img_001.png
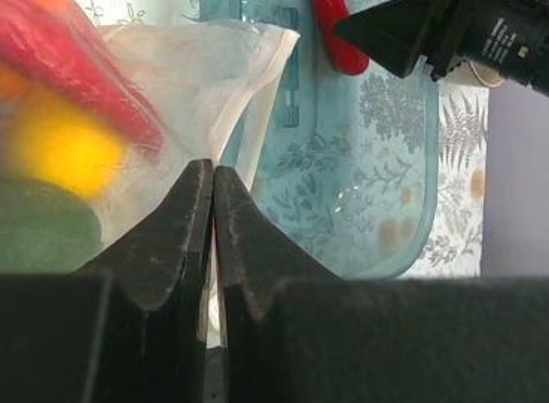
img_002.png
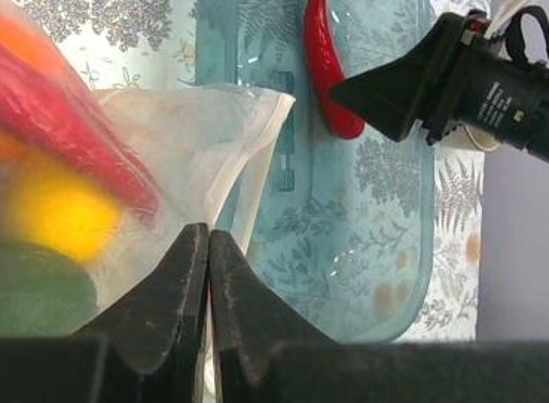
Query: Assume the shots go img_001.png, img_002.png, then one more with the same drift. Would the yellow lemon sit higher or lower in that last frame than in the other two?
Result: Lower
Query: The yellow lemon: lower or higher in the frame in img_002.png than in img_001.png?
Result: Lower
